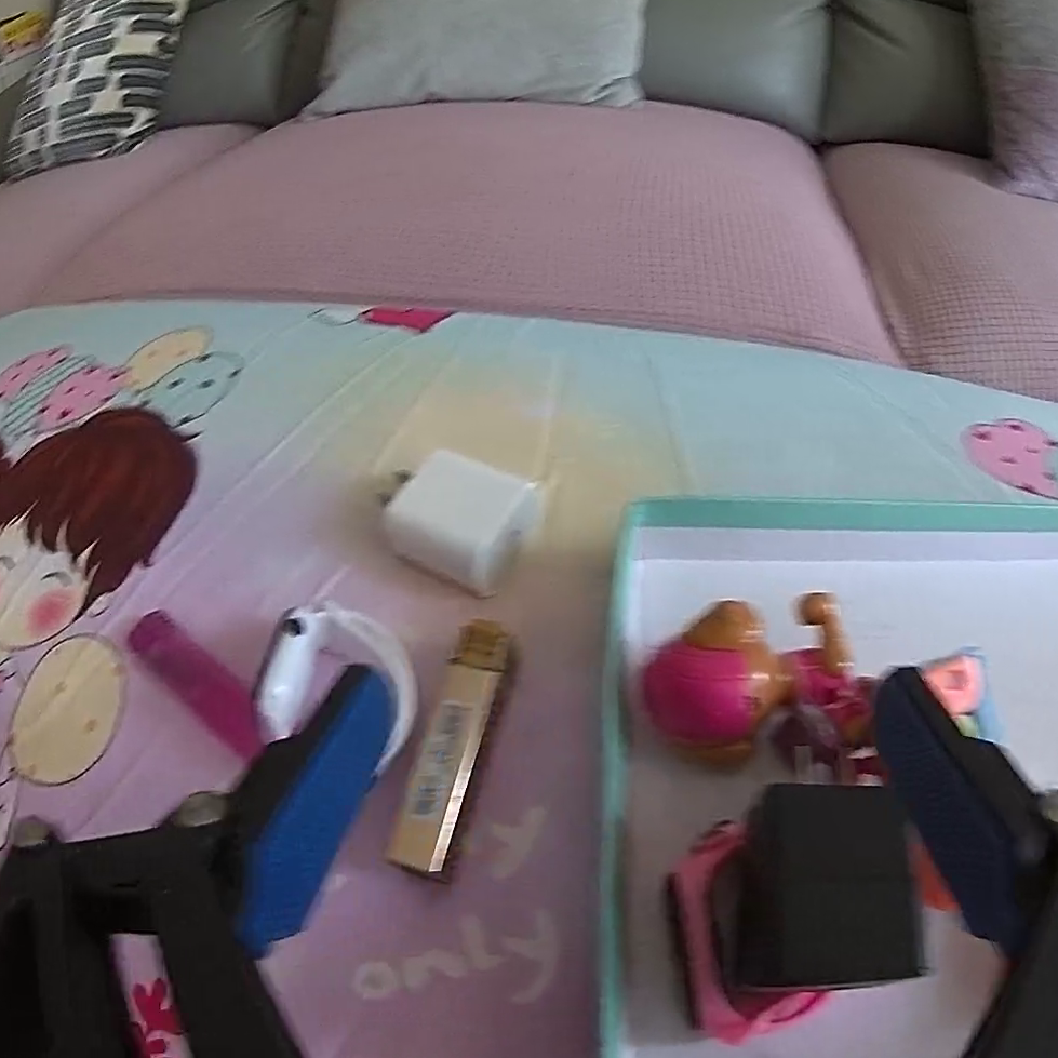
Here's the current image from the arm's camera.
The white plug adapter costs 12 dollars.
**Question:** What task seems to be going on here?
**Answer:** Sorting small items into a box

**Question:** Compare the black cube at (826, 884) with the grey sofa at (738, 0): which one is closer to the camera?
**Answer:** The black cube.

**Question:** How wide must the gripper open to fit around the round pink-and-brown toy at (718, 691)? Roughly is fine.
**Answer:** ~39 millimetres.

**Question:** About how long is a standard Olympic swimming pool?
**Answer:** A standard Olympic swimming pool is 50 metres long.

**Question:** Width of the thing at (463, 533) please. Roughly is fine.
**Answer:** ~51 millimetres.

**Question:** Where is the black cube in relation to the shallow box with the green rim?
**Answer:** The black cube is in the shallow box with the green rim.

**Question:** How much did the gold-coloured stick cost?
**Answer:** Can't tell from the photo

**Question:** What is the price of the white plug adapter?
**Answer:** The white plug adapter costs 12 dollars.

